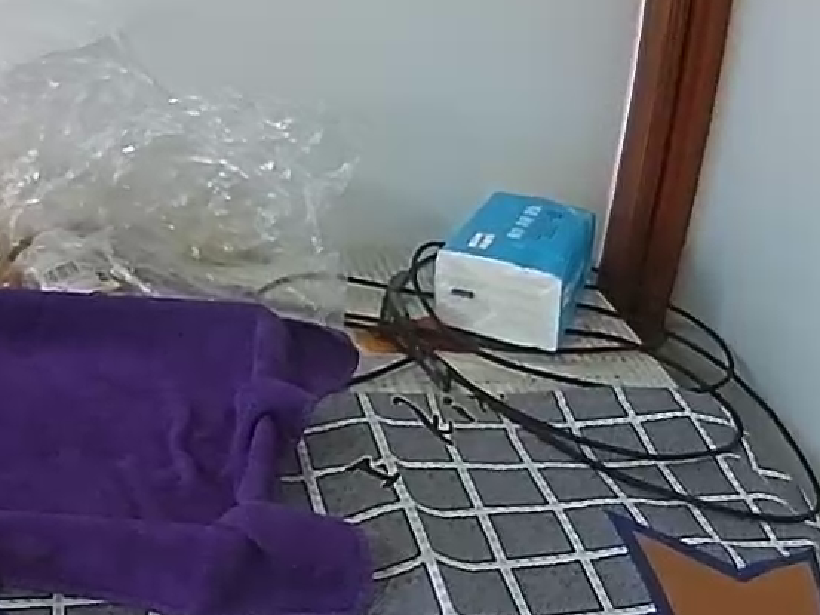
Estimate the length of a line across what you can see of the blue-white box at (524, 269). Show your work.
True size ≈ 9.8 cm
Edge pixels: (443, 247), (583, 286)
Apparent size = √((583 - 443)² + (286 - 247)²) = 145 px
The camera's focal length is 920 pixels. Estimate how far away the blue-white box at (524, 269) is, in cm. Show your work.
Depth = focal length × true size / apparent size = 920 × 9.8 / 145 = 62.2 cm
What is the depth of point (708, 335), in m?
0.669
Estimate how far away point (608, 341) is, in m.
0.631
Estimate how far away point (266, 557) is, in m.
0.388
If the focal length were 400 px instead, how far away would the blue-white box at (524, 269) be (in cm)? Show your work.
Depth = focal length × true size / apparent size = 400 × 9.8 / 145 = 27.0 cm
